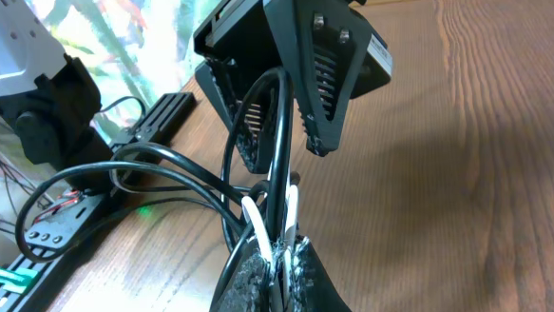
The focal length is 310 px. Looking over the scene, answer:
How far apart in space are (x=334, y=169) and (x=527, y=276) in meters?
0.186

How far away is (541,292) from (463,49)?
37.2cm

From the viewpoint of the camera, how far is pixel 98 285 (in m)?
0.306

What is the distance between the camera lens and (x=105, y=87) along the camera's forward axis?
1.143 m

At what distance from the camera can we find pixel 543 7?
509 mm

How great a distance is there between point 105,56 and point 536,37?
1135 mm

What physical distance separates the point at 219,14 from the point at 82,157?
0.843 ft

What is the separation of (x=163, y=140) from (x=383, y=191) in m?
0.319

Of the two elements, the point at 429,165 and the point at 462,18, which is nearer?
the point at 429,165

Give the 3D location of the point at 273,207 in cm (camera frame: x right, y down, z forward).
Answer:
(-0.1, 1.7, 9.9)

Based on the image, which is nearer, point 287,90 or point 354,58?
point 287,90

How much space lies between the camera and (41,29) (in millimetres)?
283

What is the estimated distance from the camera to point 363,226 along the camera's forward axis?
0.288 m

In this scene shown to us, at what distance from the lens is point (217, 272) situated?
0.288 meters

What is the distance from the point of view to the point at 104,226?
36.5cm

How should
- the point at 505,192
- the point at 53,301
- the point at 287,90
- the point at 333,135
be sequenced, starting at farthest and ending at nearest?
1. the point at 53,301
2. the point at 505,192
3. the point at 333,135
4. the point at 287,90

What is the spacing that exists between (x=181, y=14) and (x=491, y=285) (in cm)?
90.0

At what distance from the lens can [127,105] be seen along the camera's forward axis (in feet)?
3.780

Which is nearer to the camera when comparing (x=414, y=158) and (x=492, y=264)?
(x=492, y=264)

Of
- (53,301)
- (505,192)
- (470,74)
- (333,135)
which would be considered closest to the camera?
(333,135)

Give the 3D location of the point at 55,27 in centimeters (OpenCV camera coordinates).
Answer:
(-73.0, -42.4, 100.1)

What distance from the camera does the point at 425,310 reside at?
226mm

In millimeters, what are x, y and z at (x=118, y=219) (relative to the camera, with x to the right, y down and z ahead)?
(-192, 77, 369)
